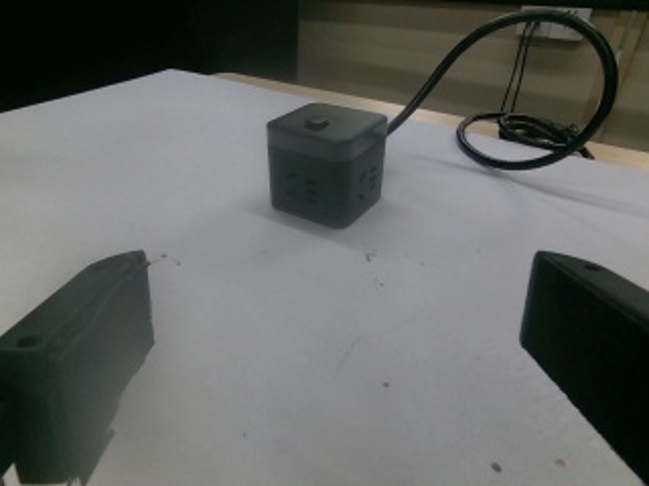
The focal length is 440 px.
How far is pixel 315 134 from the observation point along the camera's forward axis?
0.251m

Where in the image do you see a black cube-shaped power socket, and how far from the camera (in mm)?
(325, 163), 252 mm

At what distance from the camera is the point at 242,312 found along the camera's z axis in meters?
0.211

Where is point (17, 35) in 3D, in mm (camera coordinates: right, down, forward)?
(-495, -335, 673)

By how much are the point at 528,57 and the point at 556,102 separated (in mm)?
157

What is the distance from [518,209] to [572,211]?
3.5 cm

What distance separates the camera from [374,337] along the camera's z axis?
0.656ft

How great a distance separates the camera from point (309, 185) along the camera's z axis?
0.877 ft

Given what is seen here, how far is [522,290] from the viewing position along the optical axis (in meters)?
0.229

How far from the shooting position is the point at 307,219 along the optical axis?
0.283 m

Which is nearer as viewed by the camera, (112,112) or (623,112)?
(112,112)

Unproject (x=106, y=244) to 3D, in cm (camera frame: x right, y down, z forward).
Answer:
(-13.1, 0.1, 25.6)

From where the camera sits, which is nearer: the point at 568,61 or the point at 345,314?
the point at 345,314

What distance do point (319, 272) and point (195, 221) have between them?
3.74 inches

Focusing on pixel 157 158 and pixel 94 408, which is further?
pixel 157 158

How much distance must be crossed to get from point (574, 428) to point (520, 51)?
140.7 cm

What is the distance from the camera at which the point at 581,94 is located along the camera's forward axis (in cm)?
130.9

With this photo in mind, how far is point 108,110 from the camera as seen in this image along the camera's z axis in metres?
0.474
